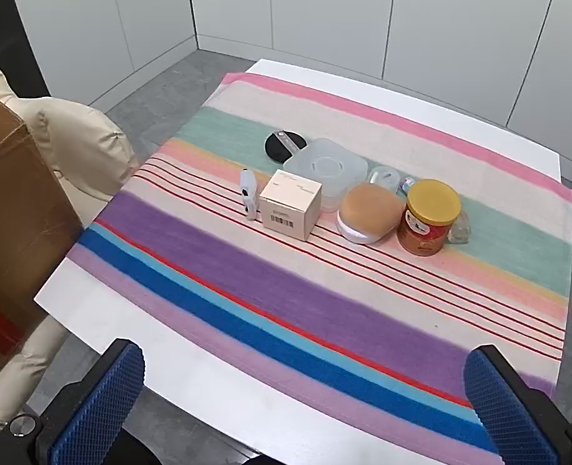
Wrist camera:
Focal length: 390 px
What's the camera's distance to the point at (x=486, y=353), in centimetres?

About 9.2 cm

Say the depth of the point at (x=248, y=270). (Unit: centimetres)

About 39.3 cm

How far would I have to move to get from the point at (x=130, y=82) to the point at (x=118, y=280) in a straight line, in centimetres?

About 130.1 cm

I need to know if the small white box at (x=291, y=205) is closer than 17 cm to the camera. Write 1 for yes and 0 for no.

0

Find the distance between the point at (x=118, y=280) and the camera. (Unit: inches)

About 15.2 in

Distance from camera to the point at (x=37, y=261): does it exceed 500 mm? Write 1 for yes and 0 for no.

0

